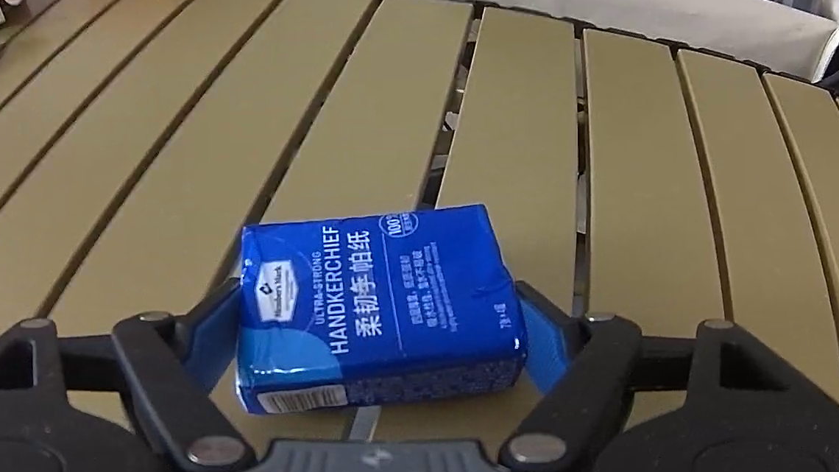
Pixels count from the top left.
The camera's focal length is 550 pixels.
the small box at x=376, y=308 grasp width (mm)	69
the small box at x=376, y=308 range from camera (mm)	132
